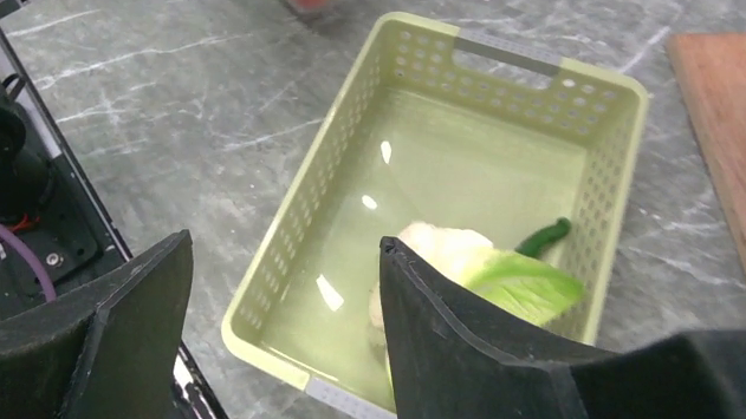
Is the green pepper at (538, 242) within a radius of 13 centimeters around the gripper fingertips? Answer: No.
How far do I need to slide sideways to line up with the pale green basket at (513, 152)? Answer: 18.9 centimeters right.
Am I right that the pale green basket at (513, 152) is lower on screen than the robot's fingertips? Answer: No.
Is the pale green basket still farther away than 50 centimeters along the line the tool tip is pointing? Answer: No.
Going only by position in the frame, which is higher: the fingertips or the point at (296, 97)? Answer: The point at (296, 97).
